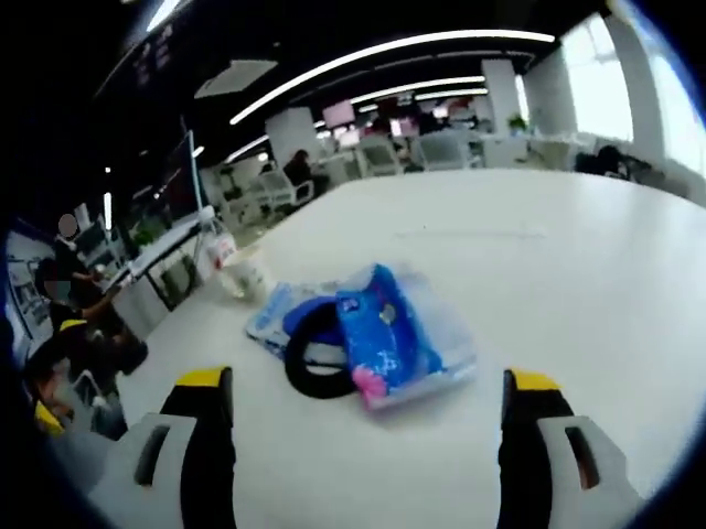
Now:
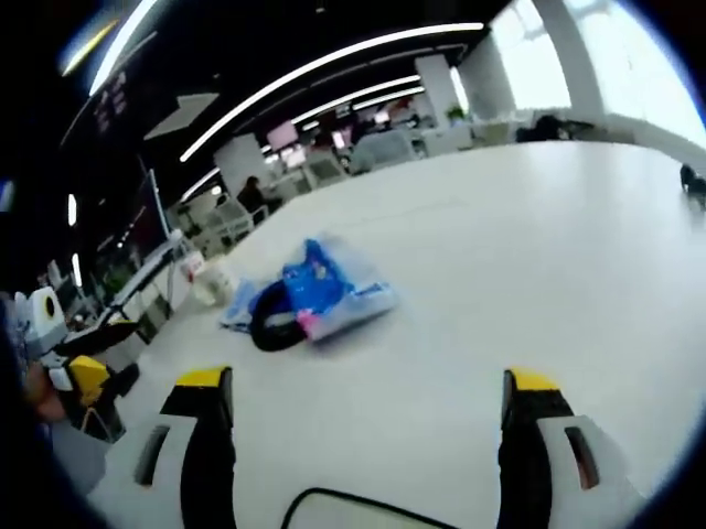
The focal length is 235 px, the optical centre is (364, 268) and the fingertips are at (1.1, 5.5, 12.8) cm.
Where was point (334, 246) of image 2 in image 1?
[411, 284]
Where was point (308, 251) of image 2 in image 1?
[374, 279]
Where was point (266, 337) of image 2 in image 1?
[302, 373]
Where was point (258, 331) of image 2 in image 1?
[294, 360]
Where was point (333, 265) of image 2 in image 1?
[410, 313]
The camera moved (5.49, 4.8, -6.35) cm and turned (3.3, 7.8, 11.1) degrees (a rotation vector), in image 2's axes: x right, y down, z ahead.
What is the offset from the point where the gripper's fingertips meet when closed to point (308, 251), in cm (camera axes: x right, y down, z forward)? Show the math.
Same point in image 1: (374, 279)
Lens distortion: small
Corrected for the turn = (374, 279) rotated by (-3.3, -7.8, -11.1) degrees = (345, 294)
Parallax in y = 294 - 251 = 43 px
Pixels from centre = 294 - 268 = 26 px
Depth = (focal length * move down - pixels from centre * move ahead) / parallax = (235 * 4.8 - 26 * (-6.35)) / 43 = (1128 - (-165.1)) / 43 = 1293.1 / 43 = 30.1 cm
Right of the camera = (x - centre x) * depth / focal length = (308 - 364) * 30.1 / 235 = -7.2 cm
Down from the camera = (y - centre y) * depth / focal length = (251 - 268) * 30.1 / 235 = -2.2 cm
Offset = (right, down, depth) - fingertips = (-7.2, -2.2, 30.1) - (1.1, 5.5, 12.8) = (-8.3, -7.7, 17.3) cm
Between the fingers? no
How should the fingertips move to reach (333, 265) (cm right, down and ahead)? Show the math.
Same point in image 1: (410, 313)
Lens distortion: small
Corrected for the turn = (410, 313) rotated by (-3.3, -7.8, -11.1) degrees = (387, 320)
Parallax in y = 320 - 265 = 55 px
Pixels from centre = 320 - 268 = 52 px
Depth = (focal length * move down - pixels from centre * move ahead) / parallax = (235 * 4.8 - 52 * (-6.35)) / 55 = (1128 - (-330.2)) / 55 = 1458.2 / 55 = 26.5 cm
Right of the camera = (x - centre x) * depth / focal length = (333 - 364) * 26.5 / 235 = -3.5 cm
Down from the camera = (y - centre y) * depth / focal length = (265 - 268) * 26.5 / 235 = -0.3 cm
Offset = (right, down, depth) - fingertips = (-3.5, -0.3, 26.5) - (1.1, 5.5, 12.8) = (-4.6, -5.8, 13.7) cm
Between the fingers? no
